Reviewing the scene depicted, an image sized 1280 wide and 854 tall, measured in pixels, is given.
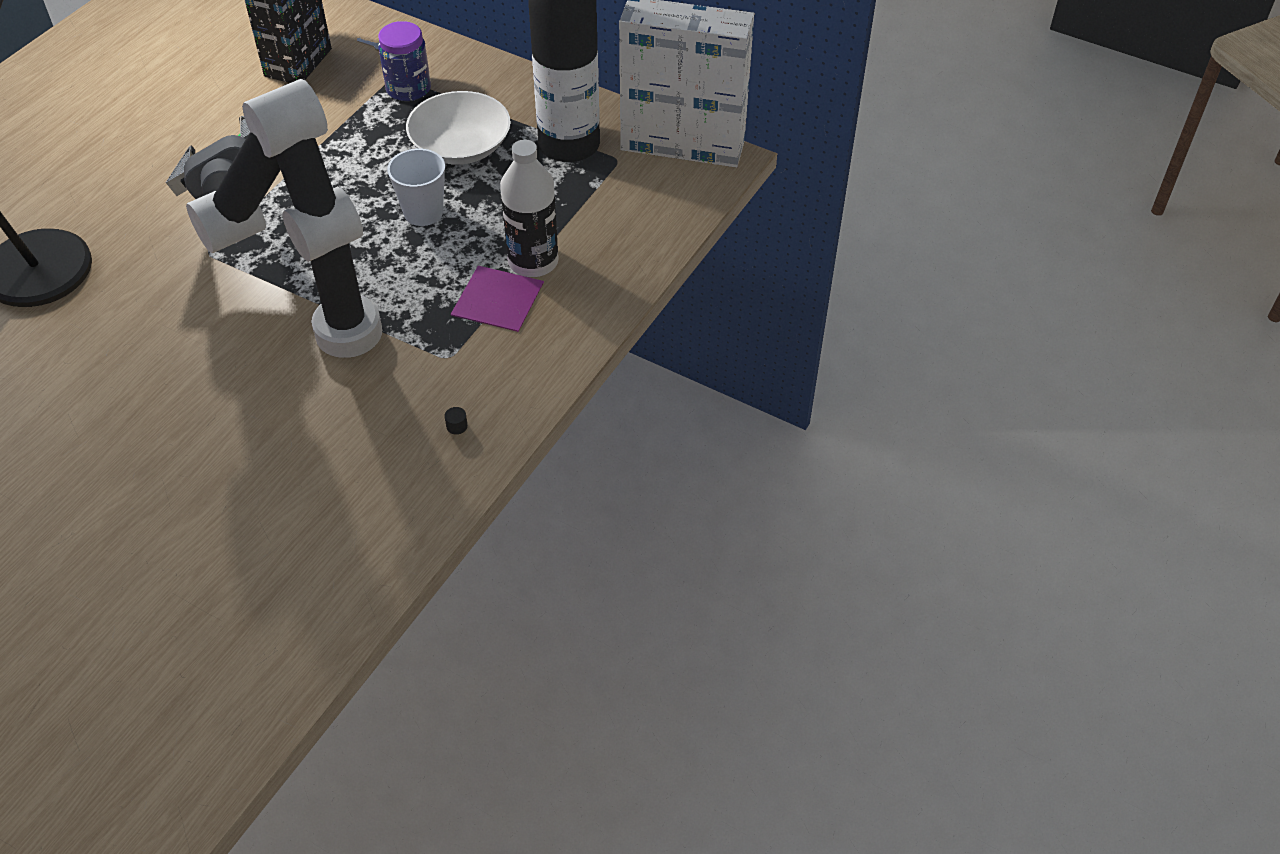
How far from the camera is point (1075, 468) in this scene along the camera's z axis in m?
2.740

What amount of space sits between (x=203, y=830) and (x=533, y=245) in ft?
2.629

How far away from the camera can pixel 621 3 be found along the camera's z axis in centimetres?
227.0

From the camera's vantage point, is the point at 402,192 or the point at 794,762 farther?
the point at 794,762

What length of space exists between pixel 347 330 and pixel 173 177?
0.308 metres

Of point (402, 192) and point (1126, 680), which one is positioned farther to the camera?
point (1126, 680)

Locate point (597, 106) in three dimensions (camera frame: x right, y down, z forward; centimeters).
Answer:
(-5.8, -44.1, 190.0)

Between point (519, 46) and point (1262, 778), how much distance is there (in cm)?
180.0

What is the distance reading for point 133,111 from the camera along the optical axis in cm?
200.4

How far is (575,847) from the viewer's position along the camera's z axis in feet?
7.390

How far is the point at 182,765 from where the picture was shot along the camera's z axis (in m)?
1.368

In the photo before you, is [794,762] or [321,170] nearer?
[321,170]

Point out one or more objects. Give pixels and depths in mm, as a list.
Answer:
- jar (404, 61): 1959 mm
- box (684, 80): 1835 mm

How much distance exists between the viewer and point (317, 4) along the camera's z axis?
6.636 ft

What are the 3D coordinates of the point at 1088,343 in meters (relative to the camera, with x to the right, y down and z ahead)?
(0.958, -0.178, 2.949)

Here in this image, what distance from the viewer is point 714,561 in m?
2.600

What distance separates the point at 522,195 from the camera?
1.690 meters

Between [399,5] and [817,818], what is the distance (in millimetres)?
1630
